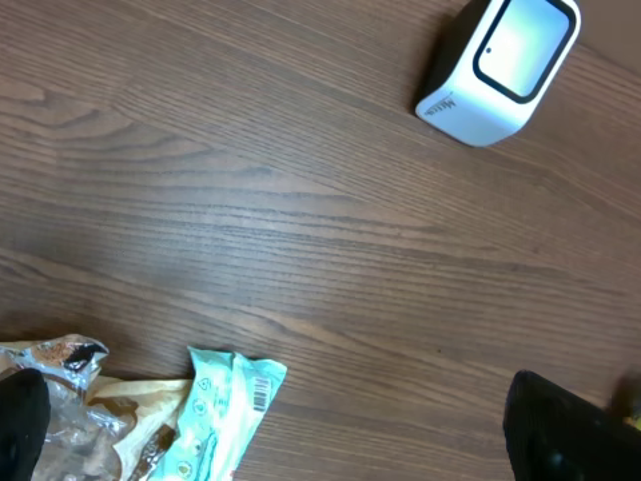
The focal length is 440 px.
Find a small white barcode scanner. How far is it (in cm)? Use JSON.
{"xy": [508, 39], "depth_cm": 36.3}
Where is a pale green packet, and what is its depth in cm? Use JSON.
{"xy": [235, 385], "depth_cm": 32.5}
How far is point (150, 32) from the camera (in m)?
0.352
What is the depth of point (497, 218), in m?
0.451
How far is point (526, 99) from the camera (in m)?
0.380
